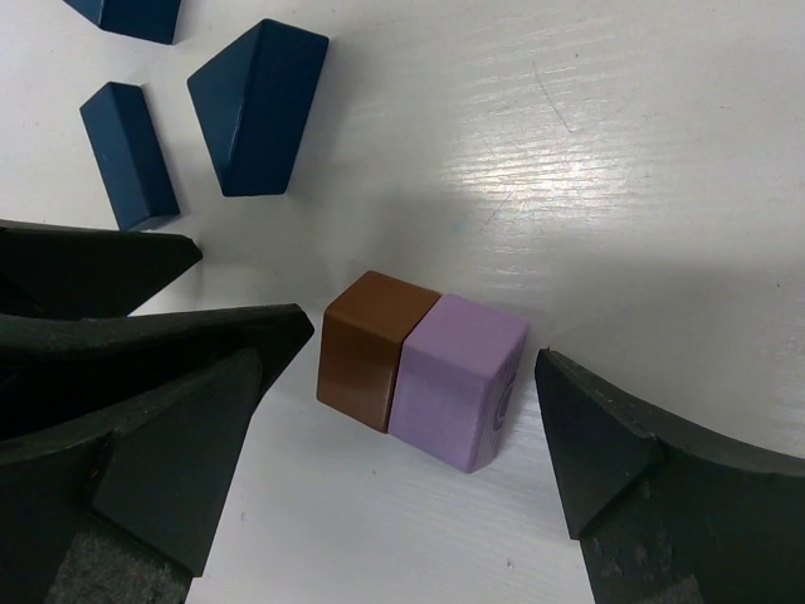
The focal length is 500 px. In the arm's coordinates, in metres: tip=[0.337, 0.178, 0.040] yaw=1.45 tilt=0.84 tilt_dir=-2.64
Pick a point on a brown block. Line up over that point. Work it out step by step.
Brown block: pixel (365, 345)
Going straight down, the gripper lands at: (394, 361)
Gap right in the picture ≈ -0.010 m
Gap up in the picture ≈ 0.004 m
Picture right, in the arm's axes = (cos(yaw), sin(yaw)) = (cos(1.45), sin(1.45)) = (0.121, 0.993)
Picture up, in the arm's axes = (-sin(yaw), cos(yaw)) = (-0.993, 0.121)
Move = gap right × picture right + gap up × picture up = -0.010 × (0.121, 0.993) + 0.004 × (-0.993, 0.121) = (-0.005, -0.009) m
New position = tip + move = (0.337, 0.178) + (-0.005, -0.009) = (0.332, 0.169) m
Distance to move = √((-0.005)² + (-0.009)²) = 0.010 m
Lined up already (within 0.02 m)? 0.010 < 0.02, so yes
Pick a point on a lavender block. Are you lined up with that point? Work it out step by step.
Lavender block: pixel (452, 378)
Going straight down, the gripper lands at: (394, 361)
Gap right in the picture ≈ 0.020 m
Gap up in the picture ≈ -0.001 m
Picture right, in the arm's axes = (cos(yaw), sin(yaw)) = (cos(1.45), sin(1.45)) = (0.121, 0.993)
Picture up, in the arm's axes = (-sin(yaw), cos(yaw)) = (-0.993, 0.121)
Move = gap right × picture right + gap up × picture up = 0.020 × (0.121, 0.993) + (-0.001) × (-0.993, 0.121) = (0.003, 0.020) m
New position = tip + move = (0.337, 0.178) + (0.003, 0.020) = (0.340, 0.198) m
Distance to move = √(0.003² + 0.020²) = 0.02022 m
Lined up (within 0.02 m)? 0.02022 ≥ 0.02, so no
